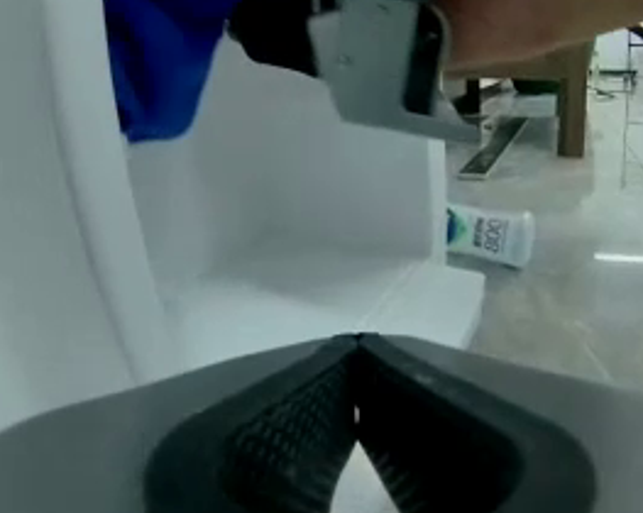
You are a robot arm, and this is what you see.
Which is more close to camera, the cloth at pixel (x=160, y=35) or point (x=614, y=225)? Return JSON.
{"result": "cloth at pixel (x=160, y=35)"}
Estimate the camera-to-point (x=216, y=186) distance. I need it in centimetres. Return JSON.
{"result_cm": 32.6}
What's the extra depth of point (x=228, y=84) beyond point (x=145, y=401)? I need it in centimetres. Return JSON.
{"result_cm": 24.0}
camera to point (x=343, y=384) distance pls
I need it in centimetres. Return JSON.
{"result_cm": 8.7}
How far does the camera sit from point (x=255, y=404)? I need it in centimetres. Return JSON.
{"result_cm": 6.4}
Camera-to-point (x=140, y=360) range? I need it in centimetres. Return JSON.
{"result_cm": 11.0}
